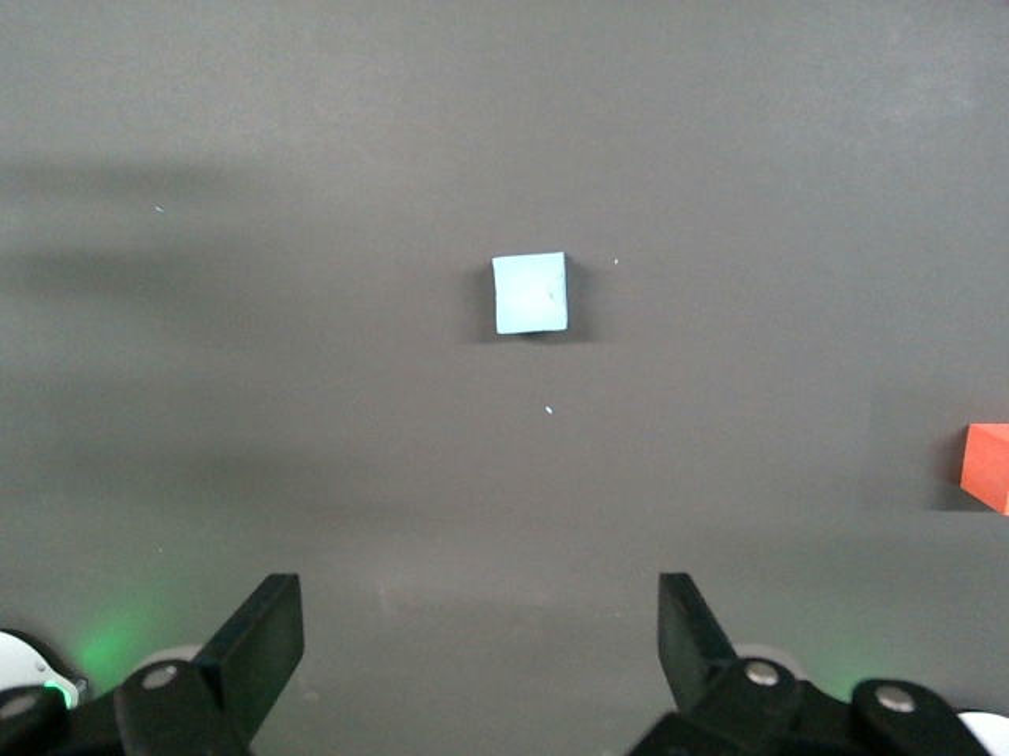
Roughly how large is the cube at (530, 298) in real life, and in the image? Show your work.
Real size ≈ 6.2 cm
Opposite edges: (528, 255), (533, 331)
Size in pixels = √((533 - 528)² + (331 - 255)²) = 76 px
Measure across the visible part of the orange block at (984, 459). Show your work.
Real size ≈ 6.8 cm
Opposite edges: (984, 424), (984, 503)
Size in pixels = 503 - 424 = 79 px
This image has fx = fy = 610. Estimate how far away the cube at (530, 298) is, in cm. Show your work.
Depth = focal length · real size / size in pixels = 610 · 6.2 / 76 = 49.8 cm
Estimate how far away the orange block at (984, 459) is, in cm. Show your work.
Depth = focal length · real size / size in pixels = 610 · 6.8 / 79 = 52.5 cm
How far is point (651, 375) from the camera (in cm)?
56.0
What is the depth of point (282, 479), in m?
0.610
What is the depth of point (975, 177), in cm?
50.3
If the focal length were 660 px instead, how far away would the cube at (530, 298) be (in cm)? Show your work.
Depth = focal length · real size / size in pixels = 660 · 6.2 / 76 = 53.8 cm
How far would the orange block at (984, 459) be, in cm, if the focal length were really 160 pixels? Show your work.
Depth = focal length · real size / size in pixels = 160 · 6.8 / 79 = 13.8 cm
